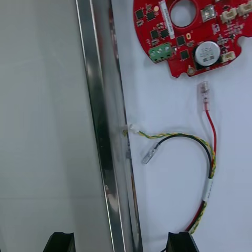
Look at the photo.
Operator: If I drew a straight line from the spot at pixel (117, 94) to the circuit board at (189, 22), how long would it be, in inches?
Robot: about 3.0in
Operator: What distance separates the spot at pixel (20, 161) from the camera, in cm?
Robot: about 20.0cm
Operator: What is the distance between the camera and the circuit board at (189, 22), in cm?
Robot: about 15.9cm
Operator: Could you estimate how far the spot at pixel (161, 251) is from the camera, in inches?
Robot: about 8.0in
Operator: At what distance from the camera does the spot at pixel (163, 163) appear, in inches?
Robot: about 7.3in
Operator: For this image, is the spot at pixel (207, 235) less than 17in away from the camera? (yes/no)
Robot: yes
